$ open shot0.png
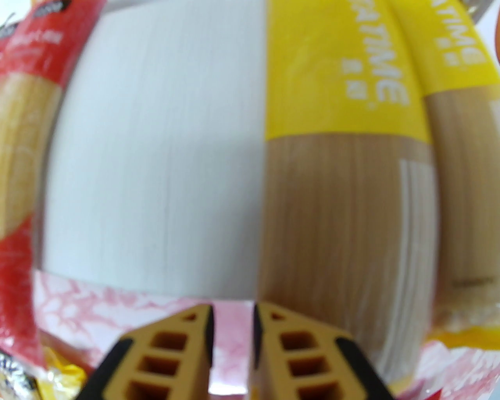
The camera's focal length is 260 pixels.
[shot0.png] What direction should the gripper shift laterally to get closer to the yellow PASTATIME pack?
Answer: Right.
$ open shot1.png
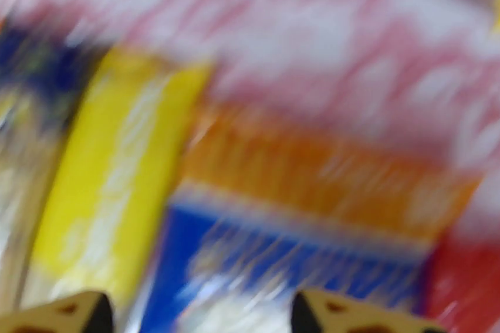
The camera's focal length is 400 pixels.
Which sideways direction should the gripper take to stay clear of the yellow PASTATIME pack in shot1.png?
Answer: Right.
